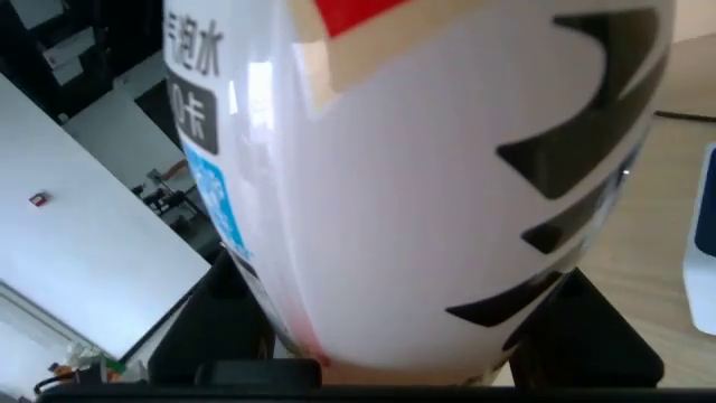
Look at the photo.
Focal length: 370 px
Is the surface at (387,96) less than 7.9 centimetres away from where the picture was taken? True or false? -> True.
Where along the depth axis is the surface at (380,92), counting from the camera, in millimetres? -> About 44 millimetres from the camera.
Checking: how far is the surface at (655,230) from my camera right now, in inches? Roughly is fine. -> 11 inches from the camera.
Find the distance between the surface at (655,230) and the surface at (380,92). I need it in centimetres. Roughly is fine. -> I'd say 34 centimetres.
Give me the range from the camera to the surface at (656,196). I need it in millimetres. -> About 311 millimetres from the camera.
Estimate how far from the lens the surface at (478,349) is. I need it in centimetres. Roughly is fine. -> The surface at (478,349) sits about 7 centimetres away.
